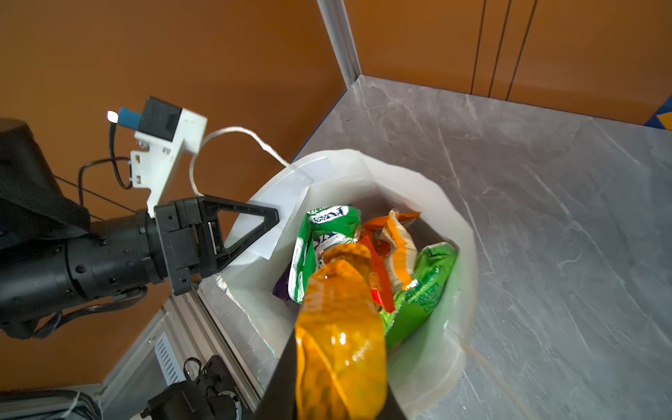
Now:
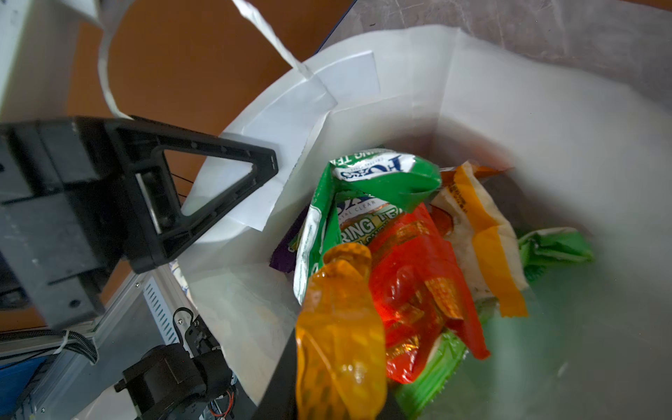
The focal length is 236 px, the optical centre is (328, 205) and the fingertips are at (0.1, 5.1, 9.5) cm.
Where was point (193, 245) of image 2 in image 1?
[229, 265]
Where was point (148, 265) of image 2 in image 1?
[208, 272]
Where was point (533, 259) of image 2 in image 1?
[430, 263]
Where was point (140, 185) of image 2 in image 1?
[210, 228]
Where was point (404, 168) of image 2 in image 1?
[344, 213]
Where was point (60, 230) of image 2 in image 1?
[185, 244]
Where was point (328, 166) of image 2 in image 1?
[306, 215]
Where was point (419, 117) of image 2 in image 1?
[367, 185]
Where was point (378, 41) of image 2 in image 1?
[327, 153]
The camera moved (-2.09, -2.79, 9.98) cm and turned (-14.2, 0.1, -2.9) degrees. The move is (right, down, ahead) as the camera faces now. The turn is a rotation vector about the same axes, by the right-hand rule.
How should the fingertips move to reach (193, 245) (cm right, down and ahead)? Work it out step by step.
In image 1: (229, 265)
Lens distortion: small
With the camera's turn undone = (229, 265) rotated by (14.2, -0.1, 2.9) degrees = (230, 200)
Disparity in y = 200 - 245 = -45 px
Pixels from centre = 200 - 205 = -5 px
Depth = (focal length * move down - pixels from centre * move ahead) / disparity = (236 * (-2.79) - (-5) * 9.98) / (-45) = (-658.44 - (-49.9)) / (-45) = -608.54 / (-45) = 13.5 cm
Right of the camera = (x - centre x) * depth / focal length = (193 - 328) * 13.5 / 236 = -7.7 cm
Down from the camera = (y - centre y) * depth / focal length = (245 - 205) * 13.5 / 236 = 2.3 cm
Offset = (right, down, depth) - fingertips = (-7.7, 2.3, 13.5) - (0.1, 5.1, 9.5) = (-7.8, -2.8, 4.0) cm
Would the fingertips close on that exact spot? no
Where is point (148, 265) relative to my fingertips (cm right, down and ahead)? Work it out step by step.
In image 1: (208, 272)
Lens distortion: small
With the camera's turn undone = (208, 272) rotated by (14.2, -0.1, 2.9) degrees = (210, 206)
Disparity in x = 210 - 148 = 62 px
Pixels from centre = 210 - 328 = -118 px
Depth = (focal length * move right - pixels from centre * move ahead) / disparity = (236 * (-2.09) - (-118) * 9.98) / 62 = (-493.24 - (-1177.64)) / 62 = 684.4 / 62 = 11.0 cm
Right of the camera ~ -8.4 cm
Down from the camera ~ 2.6 cm
Offset = (right, down, depth) - fingertips = (-8.4, 2.6, 11.0) - (0.1, 5.1, 9.5) = (-8.5, -2.5, 1.5) cm
Would the fingertips close on that exact spot? no
